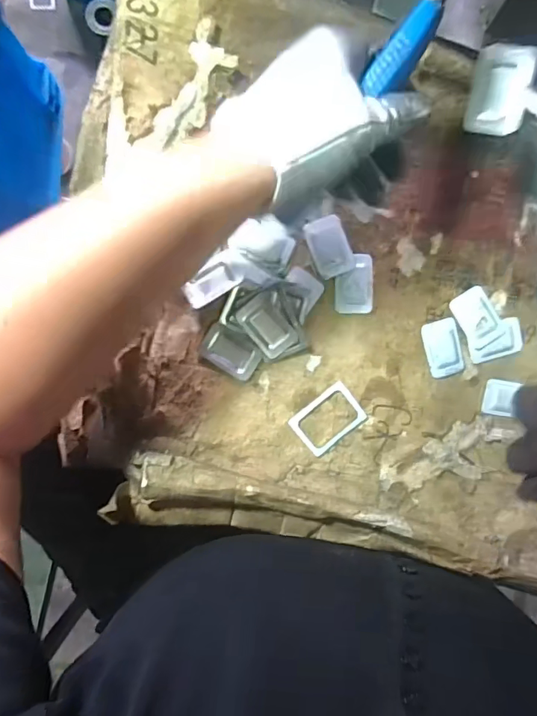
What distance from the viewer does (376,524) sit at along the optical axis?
0.307 m

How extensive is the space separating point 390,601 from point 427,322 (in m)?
0.194

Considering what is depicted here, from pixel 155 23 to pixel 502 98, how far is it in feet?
0.707

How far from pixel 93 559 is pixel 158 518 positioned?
0.197 metres

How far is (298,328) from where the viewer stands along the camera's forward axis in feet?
1.092

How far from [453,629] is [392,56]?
0.996 ft

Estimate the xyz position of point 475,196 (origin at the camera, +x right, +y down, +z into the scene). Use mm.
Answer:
(149, -111, 343)

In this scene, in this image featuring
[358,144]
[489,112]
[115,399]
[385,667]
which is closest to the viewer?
[385,667]

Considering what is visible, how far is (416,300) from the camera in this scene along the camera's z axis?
1.122 ft

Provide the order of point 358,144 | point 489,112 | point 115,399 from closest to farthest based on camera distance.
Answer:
point 358,144
point 489,112
point 115,399

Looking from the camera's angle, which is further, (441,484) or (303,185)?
(441,484)

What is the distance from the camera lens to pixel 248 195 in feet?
0.762

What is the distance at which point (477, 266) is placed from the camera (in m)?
0.340

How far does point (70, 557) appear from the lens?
440 millimetres

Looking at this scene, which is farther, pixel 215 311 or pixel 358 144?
pixel 215 311

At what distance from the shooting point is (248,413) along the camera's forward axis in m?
0.342

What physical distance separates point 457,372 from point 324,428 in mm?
108

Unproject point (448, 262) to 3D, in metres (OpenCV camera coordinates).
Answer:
(0.130, -0.066, 0.341)

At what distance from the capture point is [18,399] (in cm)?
23.6

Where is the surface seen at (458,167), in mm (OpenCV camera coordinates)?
(135, -129, 342)

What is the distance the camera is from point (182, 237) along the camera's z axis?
235 millimetres

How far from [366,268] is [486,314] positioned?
0.092 meters

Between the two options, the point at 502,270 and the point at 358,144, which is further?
the point at 502,270
